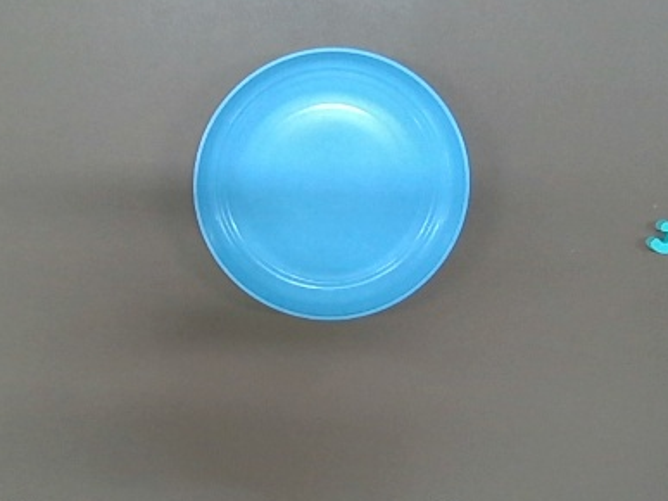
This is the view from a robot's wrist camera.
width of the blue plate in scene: 0.196 metres
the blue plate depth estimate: 0.493 metres
